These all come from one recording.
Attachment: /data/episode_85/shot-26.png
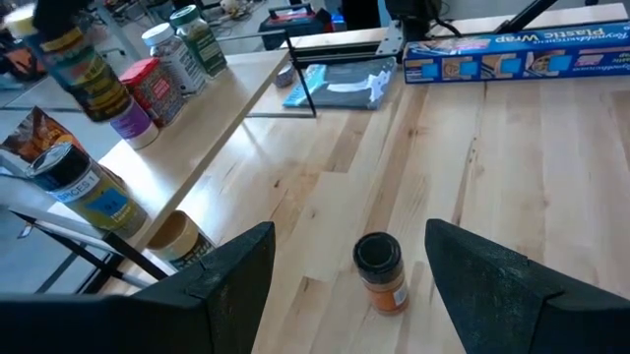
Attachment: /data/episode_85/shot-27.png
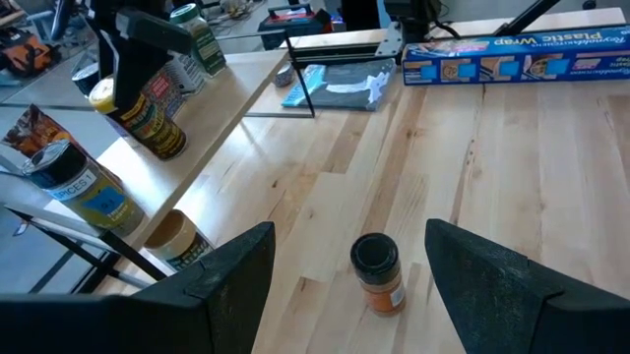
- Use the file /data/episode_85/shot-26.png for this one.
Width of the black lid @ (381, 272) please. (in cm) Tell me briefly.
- The span of the black lid @ (381, 272) from edge to edge is 4 cm.
